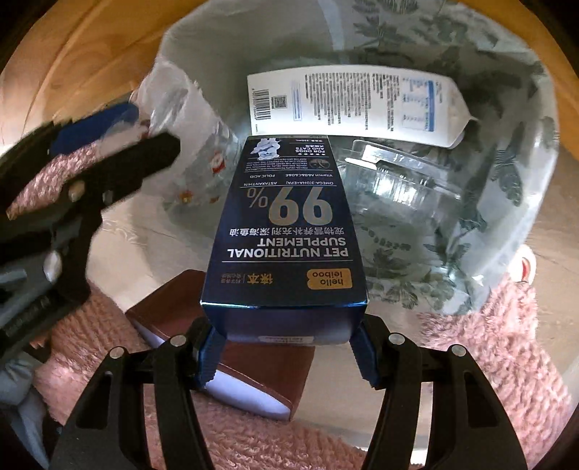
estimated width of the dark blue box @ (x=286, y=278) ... 5.7 centimetres
